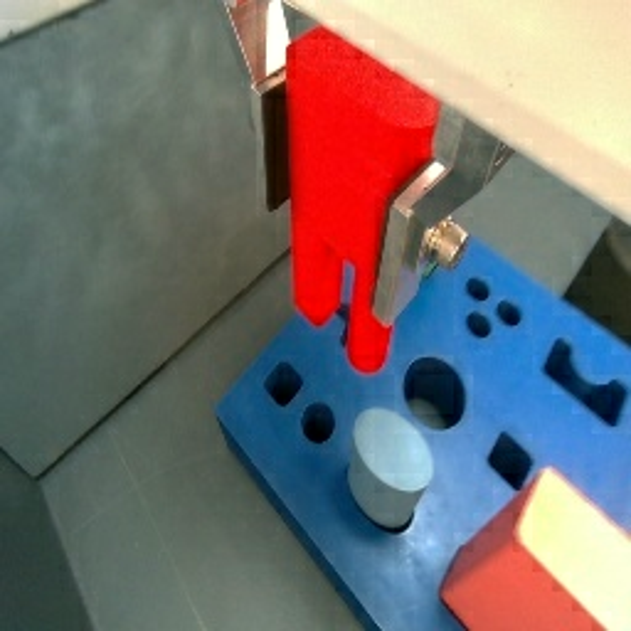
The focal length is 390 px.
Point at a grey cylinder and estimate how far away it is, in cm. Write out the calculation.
Position in the image: (390, 467)
Endpoints: (362, 510), (406, 422)
Size in the image = √((406 − 362)² + (510 − 422)²) = 98 px
Physical size ≈ 5.3 cm
Distance from the camera = focal length × physical size ÷ size in the image = 390 × 5.3 ÷ 98 = 21.1 cm
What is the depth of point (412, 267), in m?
0.120
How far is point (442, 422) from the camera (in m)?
0.304
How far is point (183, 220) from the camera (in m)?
0.336
